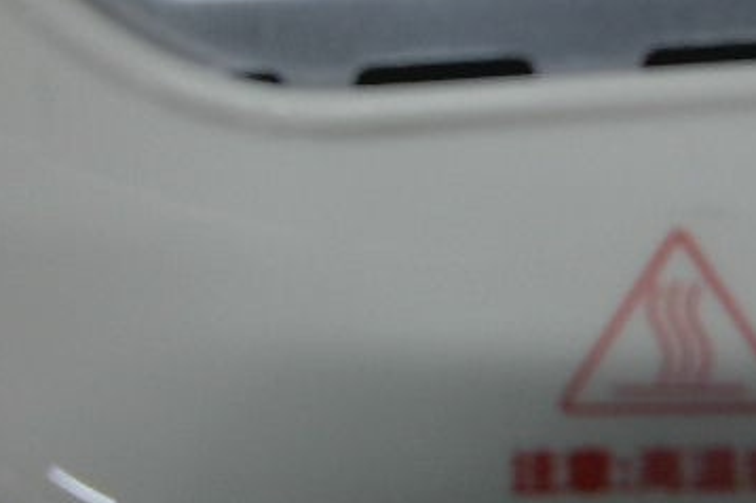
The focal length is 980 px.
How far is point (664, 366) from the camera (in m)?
0.07
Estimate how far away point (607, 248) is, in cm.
7.2
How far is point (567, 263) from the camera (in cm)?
7.2
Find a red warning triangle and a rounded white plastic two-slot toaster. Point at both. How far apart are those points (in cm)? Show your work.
Red warning triangle: pixel (678, 349), depth ≈ 7.3 cm
Rounded white plastic two-slot toaster: pixel (495, 119), depth ≈ 7.1 cm
Gap across the image ≈ 2.2 cm
Depth gap = 7.3 - 7.1 = 0.2 cm
Distance = sqrt(gap across the image^2 + depth gap^2) = sqrt(2.2^2 + 0.2^2) = 2.2 cm
